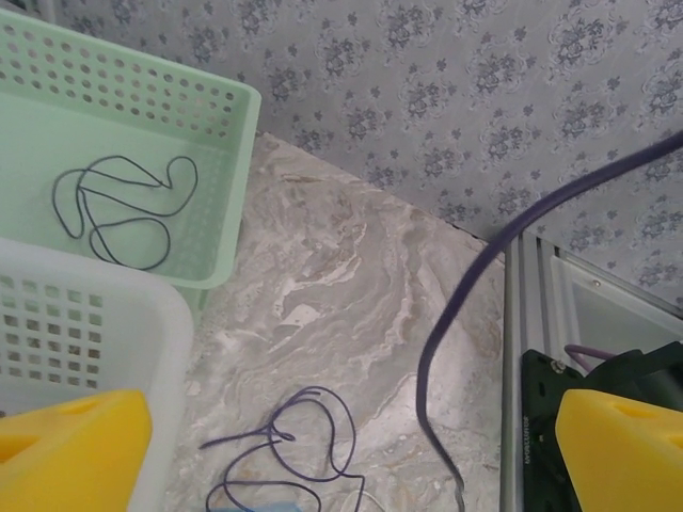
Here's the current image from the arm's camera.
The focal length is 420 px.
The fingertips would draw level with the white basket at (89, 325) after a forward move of 11.8 centimetres.
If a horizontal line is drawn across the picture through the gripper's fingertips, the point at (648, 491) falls below it.
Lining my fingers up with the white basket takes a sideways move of 14.4 centimetres to the left.
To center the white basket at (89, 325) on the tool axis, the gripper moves 14.4 centimetres to the left and 6.1 centimetres down.
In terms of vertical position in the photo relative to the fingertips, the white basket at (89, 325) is further up.
